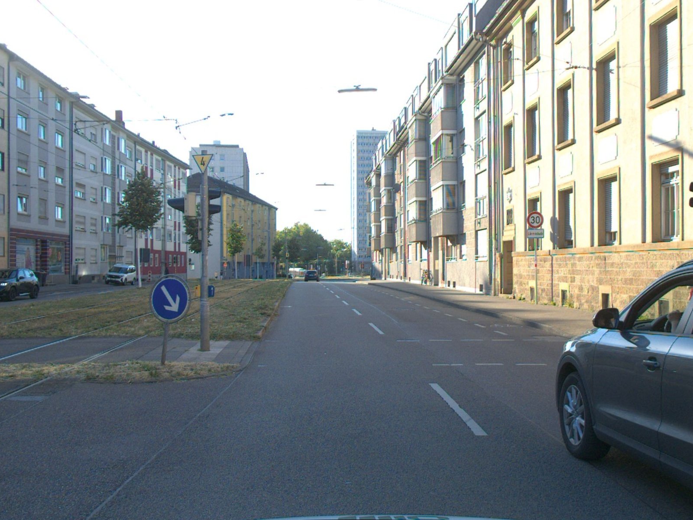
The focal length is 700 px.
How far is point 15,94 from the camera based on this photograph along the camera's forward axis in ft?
164

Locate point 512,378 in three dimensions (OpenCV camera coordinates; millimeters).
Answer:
(2381, 1626, 10033)

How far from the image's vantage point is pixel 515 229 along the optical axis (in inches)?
1151

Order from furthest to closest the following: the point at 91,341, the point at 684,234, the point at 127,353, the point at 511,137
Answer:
the point at 511,137 > the point at 684,234 > the point at 91,341 > the point at 127,353

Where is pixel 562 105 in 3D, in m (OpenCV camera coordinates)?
(7.54, -5.11, 24.22)

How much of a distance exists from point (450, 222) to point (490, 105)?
8661 mm

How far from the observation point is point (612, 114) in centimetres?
2049

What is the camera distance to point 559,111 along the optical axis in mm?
24261

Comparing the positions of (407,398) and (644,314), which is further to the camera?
(407,398)

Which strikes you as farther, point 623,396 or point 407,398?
point 407,398

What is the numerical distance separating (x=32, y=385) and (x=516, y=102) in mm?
23867

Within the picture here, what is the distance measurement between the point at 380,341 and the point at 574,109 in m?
12.0

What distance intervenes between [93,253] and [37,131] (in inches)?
618

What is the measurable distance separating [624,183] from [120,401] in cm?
1559

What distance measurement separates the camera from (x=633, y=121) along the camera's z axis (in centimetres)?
1858

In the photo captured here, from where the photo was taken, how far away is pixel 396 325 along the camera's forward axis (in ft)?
62.0

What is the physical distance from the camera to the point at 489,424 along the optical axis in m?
7.06

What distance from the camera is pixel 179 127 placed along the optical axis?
21.5 meters

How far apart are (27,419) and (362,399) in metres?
3.60

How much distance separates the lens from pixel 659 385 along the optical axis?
4426 mm

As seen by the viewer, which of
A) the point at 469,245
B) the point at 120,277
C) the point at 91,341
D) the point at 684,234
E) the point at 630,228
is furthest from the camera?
the point at 120,277

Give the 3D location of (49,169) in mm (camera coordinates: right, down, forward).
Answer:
(-23731, -6881, 56260)

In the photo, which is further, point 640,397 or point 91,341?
point 91,341
